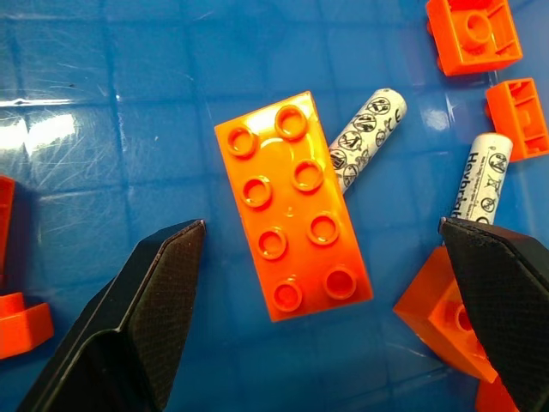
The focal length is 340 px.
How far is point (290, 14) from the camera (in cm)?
12.9
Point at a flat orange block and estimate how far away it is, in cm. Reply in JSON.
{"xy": [293, 207], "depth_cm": 9.7}
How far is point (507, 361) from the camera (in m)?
0.073
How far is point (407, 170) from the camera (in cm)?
13.4
